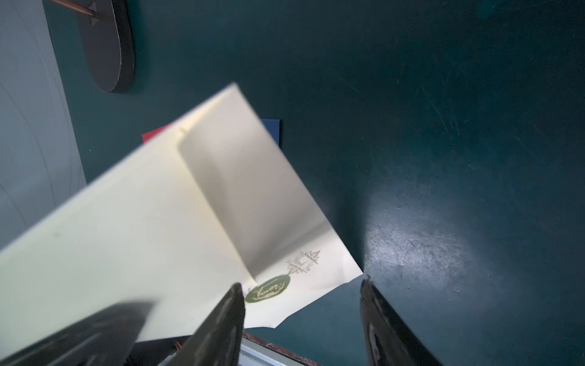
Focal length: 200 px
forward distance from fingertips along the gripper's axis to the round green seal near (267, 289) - 0.030 m
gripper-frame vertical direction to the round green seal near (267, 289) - down
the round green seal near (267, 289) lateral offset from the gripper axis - 0.021 m to the left
